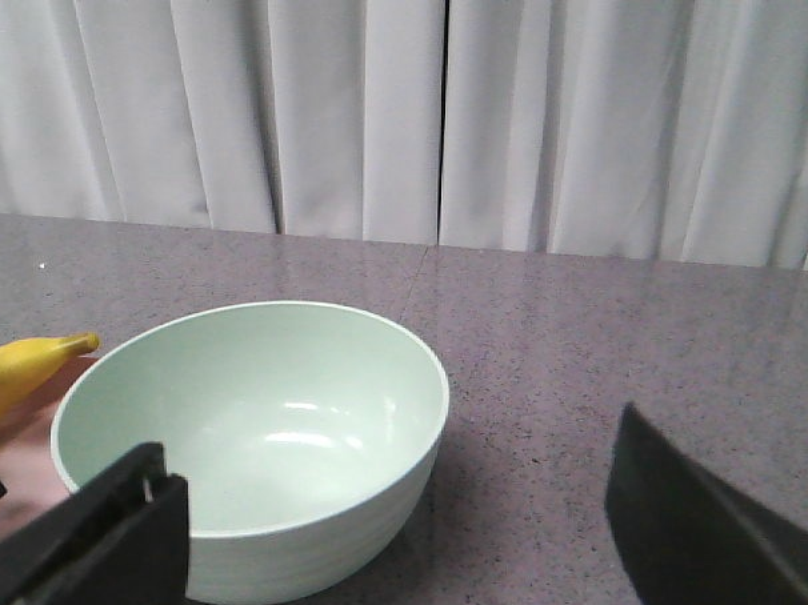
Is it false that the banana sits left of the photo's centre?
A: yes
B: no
B
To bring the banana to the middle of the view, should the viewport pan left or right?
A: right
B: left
B
